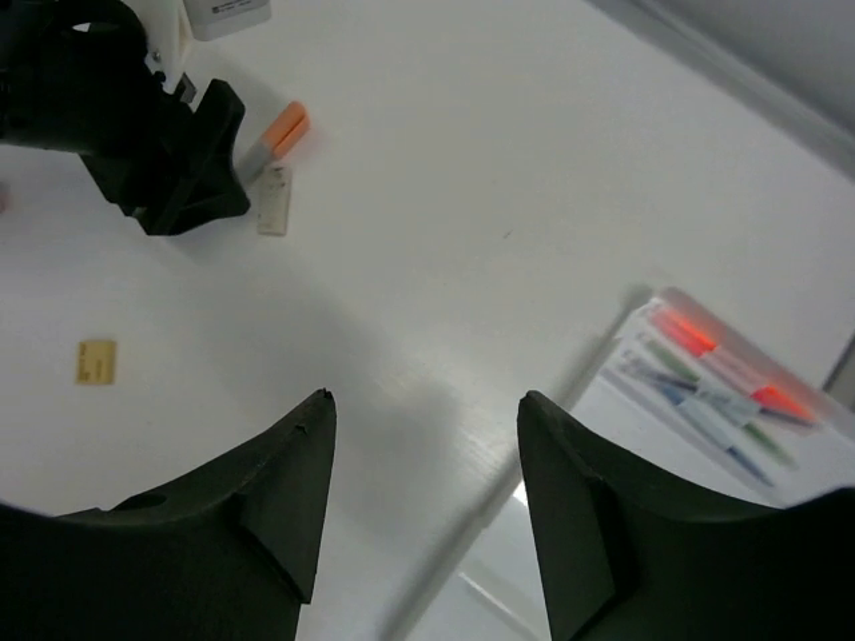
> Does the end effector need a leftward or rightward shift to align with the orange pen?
left
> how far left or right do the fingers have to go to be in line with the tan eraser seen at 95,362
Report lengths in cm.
left: 24.9
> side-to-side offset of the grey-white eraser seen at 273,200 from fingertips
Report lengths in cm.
left: 12.2
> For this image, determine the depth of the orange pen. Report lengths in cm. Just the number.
40.4
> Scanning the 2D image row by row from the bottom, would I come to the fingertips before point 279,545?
no
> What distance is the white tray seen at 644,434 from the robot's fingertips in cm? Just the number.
30.0
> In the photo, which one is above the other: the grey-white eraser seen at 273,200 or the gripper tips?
the grey-white eraser seen at 273,200
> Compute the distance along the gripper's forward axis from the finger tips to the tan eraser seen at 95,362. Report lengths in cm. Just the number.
15.4
